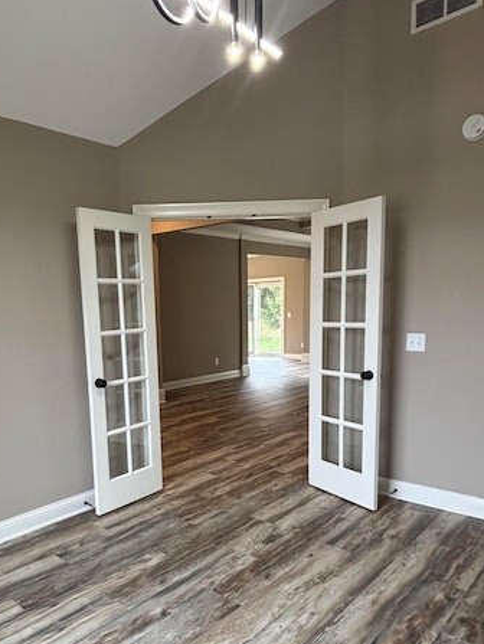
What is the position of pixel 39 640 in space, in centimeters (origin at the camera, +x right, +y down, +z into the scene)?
(-93, 146, 193)

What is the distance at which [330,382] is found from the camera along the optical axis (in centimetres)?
383

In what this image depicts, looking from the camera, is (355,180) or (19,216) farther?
(355,180)

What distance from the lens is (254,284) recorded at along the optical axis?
546 inches

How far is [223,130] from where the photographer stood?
3.79 metres

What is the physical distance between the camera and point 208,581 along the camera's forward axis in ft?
8.04

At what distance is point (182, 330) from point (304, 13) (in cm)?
516

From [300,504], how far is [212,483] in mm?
802

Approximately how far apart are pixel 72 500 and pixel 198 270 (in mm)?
5735

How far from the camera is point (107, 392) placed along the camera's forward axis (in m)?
3.46

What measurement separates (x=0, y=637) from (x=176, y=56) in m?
3.52

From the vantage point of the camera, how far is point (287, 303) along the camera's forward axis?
1301 cm

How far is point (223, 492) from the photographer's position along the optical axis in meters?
3.69

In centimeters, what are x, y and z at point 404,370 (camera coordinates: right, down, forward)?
(114, 39, 363)

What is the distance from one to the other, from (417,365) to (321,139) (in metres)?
1.77

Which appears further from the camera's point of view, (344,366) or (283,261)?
(283,261)

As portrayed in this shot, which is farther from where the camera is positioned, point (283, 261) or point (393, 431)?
point (283, 261)

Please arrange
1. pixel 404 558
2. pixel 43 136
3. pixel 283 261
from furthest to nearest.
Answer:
pixel 283 261
pixel 43 136
pixel 404 558

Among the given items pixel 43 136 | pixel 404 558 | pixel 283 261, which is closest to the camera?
pixel 404 558

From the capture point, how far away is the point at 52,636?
197cm

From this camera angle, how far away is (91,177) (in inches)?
142

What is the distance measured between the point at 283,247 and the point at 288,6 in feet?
23.9

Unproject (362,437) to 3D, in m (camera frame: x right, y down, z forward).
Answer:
(0.86, 0.87, 3.56)
